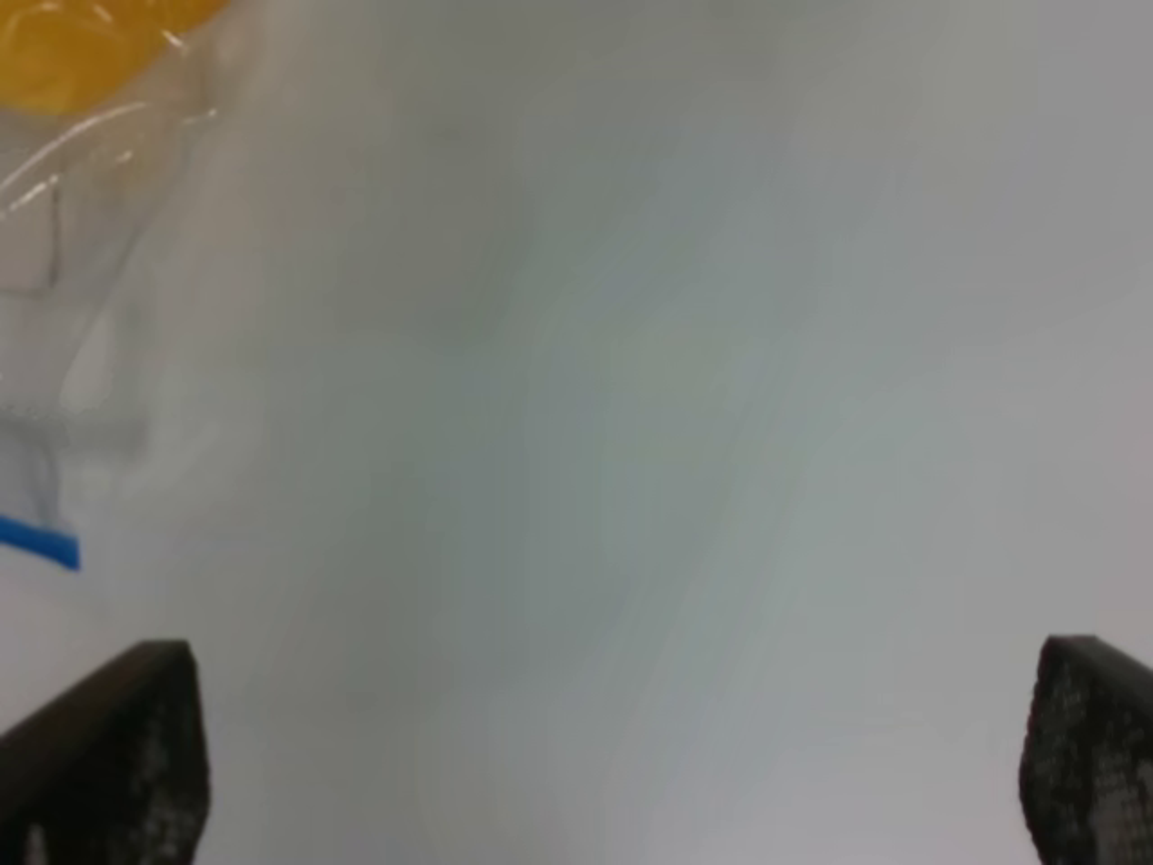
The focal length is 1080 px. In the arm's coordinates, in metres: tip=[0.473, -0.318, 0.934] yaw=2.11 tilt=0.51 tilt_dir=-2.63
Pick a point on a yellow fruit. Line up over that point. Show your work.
Yellow fruit: at (90, 40)
Spot straight below the gripper: (577, 619)
Gap right in the picture ~ -0.142 m
Gap up in the picture ~ 0.170 m
Picture right, in the arm's axes = (cos(yaw), sin(yaw)) = (cos(2.11), sin(2.11)) = (-0.513, 0.858)
Picture up, in the arm's axes = (-sin(yaw), cos(yaw)) = (-0.858, -0.513)
Move = gap right * picture right + gap up * picture up = -0.142 * (-0.513, 0.858) + 0.170 * (-0.858, -0.513) = (-0.073, -0.209) m
Target = tip + move = (0.473, -0.318) + (-0.073, -0.209) = (0.400, -0.527) m
Length of the move = sqrt((-0.073)**2 + (-0.209)**2) = 0.221 m
Lined up to begin with (within 0.02 m)? 0.221 >= 0.02, so no
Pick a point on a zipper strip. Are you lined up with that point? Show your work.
Zipper strip: at (36, 537)
Spot straight below the gripper: (577, 619)
Gap right in the picture ~ -0.160 m
Gap up in the picture ~ 0.026 m
Picture right, in the arm's axes = (cos(yaw), sin(yaw)) = (cos(2.11), sin(2.11)) = (-0.513, 0.858)
Picture up, in the arm's axes = (-sin(yaw), cos(yaw)) = (-0.858, -0.513)
Move = gap right * picture right + gap up * picture up = -0.160 * (-0.513, 0.858) + 0.026 * (-0.858, -0.513) = (0.060, -0.151) m
Target = tip + move = (0.473, -0.318) + (0.060, -0.151) = (0.533, -0.469) m
Length of the move = sqrt(0.060**2 + (-0.151)**2) = 0.162 m
Lined up (within 0.02 m)? 0.162 >= 0.02, so no
